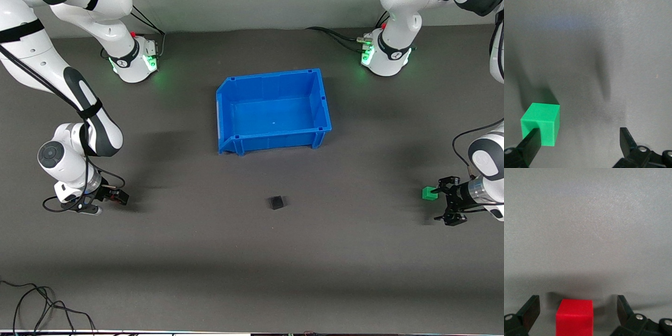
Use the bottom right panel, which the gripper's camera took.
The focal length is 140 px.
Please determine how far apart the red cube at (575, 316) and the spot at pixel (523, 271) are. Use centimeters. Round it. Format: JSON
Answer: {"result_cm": 8}
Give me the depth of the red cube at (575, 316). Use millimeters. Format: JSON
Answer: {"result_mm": 112}
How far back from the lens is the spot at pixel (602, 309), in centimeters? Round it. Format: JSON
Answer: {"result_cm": 16}
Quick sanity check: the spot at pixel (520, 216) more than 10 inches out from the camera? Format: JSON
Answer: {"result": false}
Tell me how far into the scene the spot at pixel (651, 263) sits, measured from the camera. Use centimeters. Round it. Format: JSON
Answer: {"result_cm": 16}
